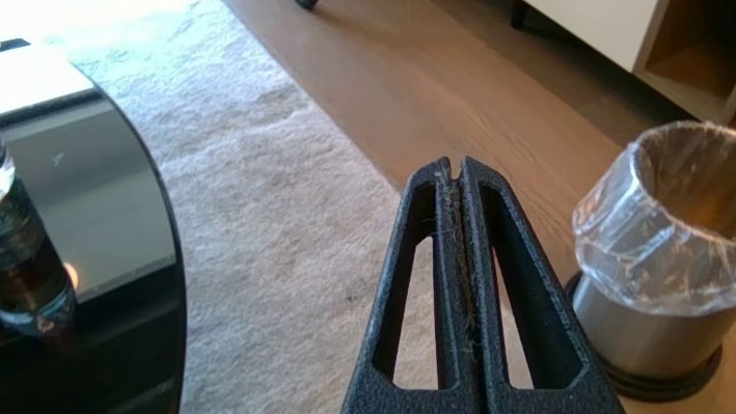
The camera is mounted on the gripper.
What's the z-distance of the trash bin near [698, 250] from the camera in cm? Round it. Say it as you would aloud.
Sixty-seven centimetres
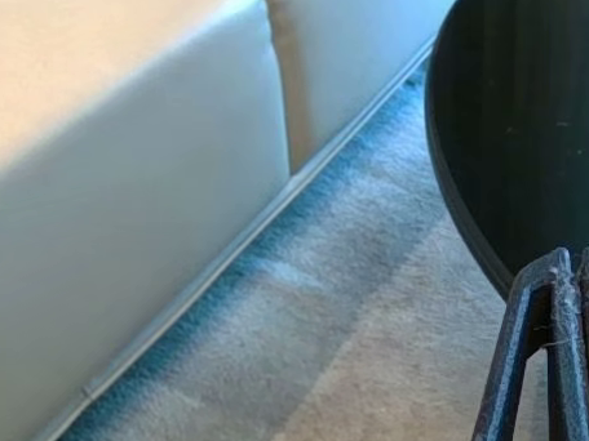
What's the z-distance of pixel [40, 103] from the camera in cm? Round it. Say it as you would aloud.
Seventy-six centimetres
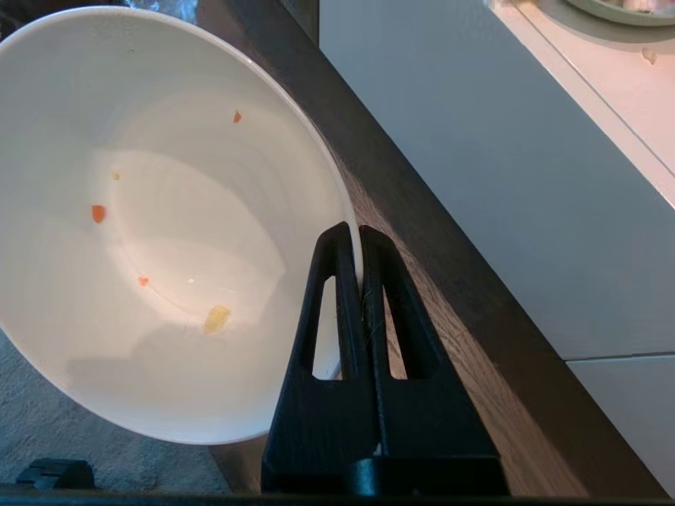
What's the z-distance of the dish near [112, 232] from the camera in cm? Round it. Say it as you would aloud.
Seventeen centimetres
